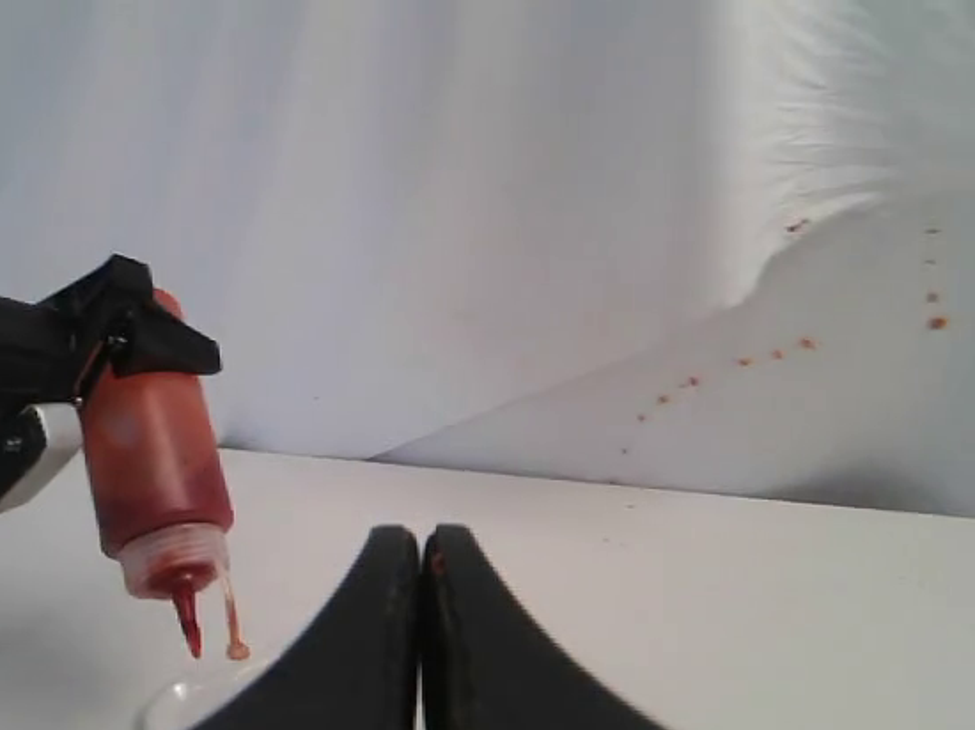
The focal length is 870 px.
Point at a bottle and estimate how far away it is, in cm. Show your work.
Pixel: (156, 481)
Edge pixels: (137, 374), (190, 651)
Span in the image = sqrt((190 - 137)**2 + (651 - 374)**2) = 282 px
Real span ~ 15.3 cm
Depth = focal length * real span / span in the image = 870 * 15.3 / 282 = 47.2 cm
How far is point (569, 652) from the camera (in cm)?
53.5
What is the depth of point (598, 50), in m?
0.57
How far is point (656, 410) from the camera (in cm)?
68.7
